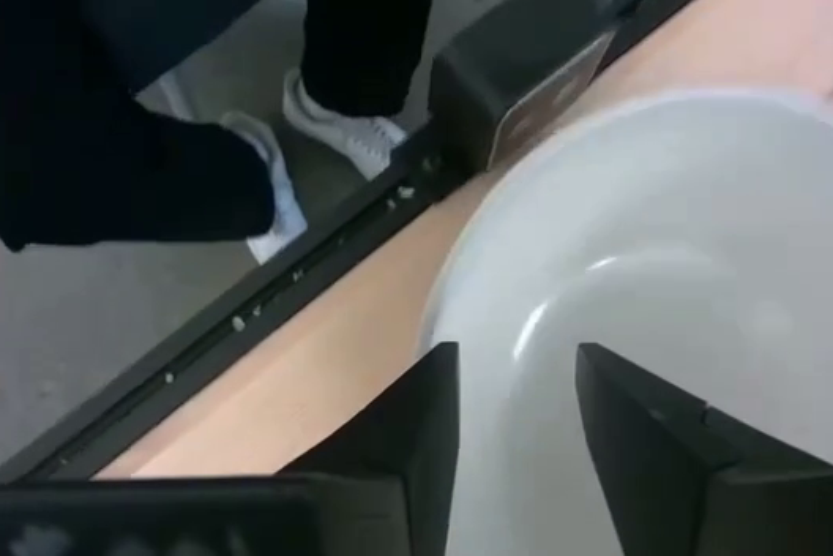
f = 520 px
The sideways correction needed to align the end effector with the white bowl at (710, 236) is 5.6 centimeters to the right.
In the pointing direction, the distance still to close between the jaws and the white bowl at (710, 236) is 4.7 centimeters.
